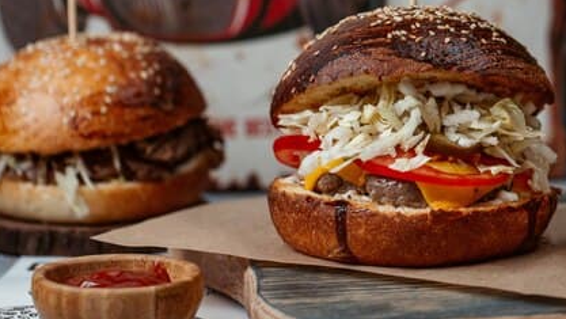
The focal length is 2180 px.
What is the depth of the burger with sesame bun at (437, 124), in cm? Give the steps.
Opposite edges: (274, 155), (555, 155)
Real size ~ 10.3 cm
Apparent size = 555 - 274 = 281 px
Distance = focal length * real size / apparent size = 2180 * 10.3 / 281 = 79.9 cm
